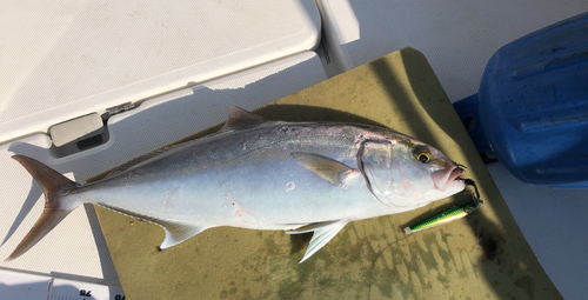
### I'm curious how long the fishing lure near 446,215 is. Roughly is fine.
Probably 12 centimetres.

